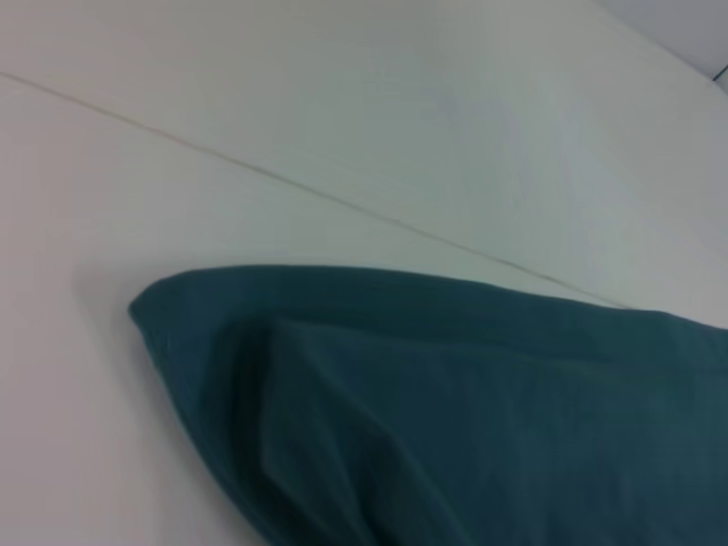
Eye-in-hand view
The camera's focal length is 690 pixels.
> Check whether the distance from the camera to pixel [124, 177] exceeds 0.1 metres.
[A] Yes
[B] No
A
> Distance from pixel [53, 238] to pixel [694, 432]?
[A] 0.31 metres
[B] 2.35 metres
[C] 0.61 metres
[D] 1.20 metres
A
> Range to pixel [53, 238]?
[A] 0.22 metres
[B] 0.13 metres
A
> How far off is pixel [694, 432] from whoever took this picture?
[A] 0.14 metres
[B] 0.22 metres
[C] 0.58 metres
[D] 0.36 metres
D
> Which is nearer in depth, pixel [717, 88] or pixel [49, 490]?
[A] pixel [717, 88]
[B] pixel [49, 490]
B
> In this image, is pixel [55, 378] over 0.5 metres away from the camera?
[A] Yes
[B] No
B
